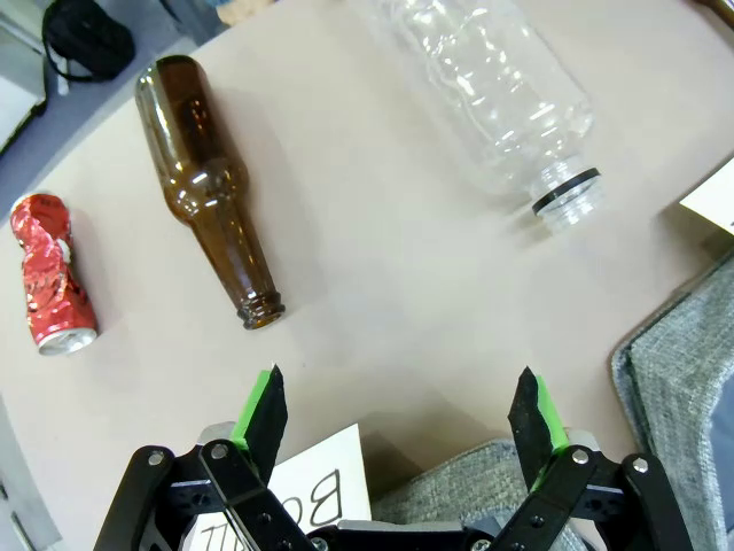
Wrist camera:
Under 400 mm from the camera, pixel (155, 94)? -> Yes
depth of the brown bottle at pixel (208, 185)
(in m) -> 0.227 m
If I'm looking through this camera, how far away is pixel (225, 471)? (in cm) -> 8.5 cm
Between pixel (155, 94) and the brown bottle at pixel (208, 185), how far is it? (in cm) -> 8.4 cm
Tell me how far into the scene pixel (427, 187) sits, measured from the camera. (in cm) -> 24.9 cm
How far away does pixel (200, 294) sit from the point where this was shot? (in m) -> 0.265 m
